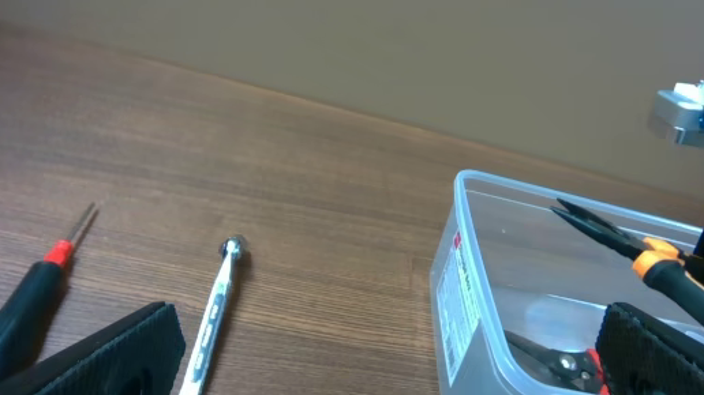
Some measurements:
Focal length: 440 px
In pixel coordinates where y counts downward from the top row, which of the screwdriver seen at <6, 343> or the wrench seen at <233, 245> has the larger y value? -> the screwdriver
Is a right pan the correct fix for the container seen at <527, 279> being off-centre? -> yes
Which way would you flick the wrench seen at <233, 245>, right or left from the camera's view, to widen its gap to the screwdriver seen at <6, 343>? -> right
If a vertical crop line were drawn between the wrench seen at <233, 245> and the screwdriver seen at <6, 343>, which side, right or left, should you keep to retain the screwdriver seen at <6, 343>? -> left
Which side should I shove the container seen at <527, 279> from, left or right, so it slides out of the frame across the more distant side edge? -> right
